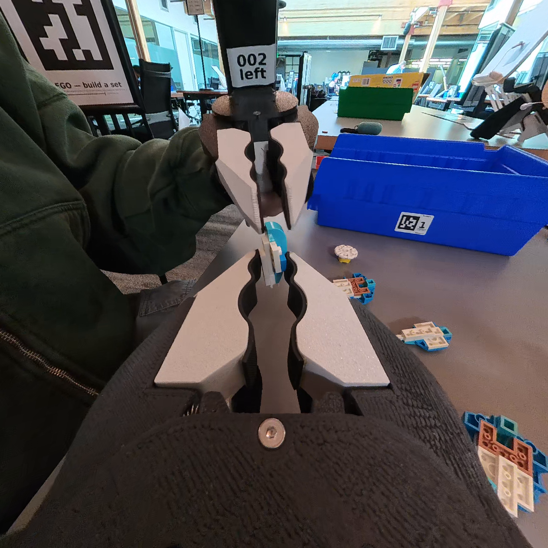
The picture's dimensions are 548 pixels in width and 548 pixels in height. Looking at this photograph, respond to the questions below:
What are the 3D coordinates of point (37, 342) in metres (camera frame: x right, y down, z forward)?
(-0.211, 0.061, 0.205)

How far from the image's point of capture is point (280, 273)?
5.21 inches

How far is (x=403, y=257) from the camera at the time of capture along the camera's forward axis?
12.05 inches

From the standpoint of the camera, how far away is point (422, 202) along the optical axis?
29.7 cm

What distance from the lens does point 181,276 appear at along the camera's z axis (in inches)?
51.60

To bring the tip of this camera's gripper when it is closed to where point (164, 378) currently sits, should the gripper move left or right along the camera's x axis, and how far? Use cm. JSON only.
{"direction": "left", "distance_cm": 3.1}

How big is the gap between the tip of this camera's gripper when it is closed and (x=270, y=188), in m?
0.090

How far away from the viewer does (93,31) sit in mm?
556

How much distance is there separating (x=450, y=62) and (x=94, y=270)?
7.017 meters

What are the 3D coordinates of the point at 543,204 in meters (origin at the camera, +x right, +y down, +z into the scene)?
(0.303, -0.078, 0.259)

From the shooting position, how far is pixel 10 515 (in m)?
0.169

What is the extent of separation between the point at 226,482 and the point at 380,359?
0.168 ft

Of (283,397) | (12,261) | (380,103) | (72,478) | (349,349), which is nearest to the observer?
(72,478)

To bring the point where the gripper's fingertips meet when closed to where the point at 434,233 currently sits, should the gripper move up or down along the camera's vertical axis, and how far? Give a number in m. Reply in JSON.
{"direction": "up", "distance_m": 0.043}

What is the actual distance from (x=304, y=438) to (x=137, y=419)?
0.041 meters

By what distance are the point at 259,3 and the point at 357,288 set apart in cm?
23.4

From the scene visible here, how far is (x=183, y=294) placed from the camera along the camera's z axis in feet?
1.160

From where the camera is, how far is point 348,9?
455.0cm

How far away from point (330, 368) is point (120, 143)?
0.368 m

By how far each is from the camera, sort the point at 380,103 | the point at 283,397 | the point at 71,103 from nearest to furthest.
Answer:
1. the point at 283,397
2. the point at 71,103
3. the point at 380,103

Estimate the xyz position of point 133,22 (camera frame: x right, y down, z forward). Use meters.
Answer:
(-2.561, -4.588, 4.197)

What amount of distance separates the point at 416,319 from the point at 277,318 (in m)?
0.135

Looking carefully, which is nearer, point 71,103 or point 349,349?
point 349,349

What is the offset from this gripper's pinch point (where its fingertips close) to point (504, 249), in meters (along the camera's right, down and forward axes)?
(0.306, -0.018, 0.152)

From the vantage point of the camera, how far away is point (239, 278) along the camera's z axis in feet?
0.352

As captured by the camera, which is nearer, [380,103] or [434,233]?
[434,233]

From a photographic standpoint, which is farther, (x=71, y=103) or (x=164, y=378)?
(x=71, y=103)
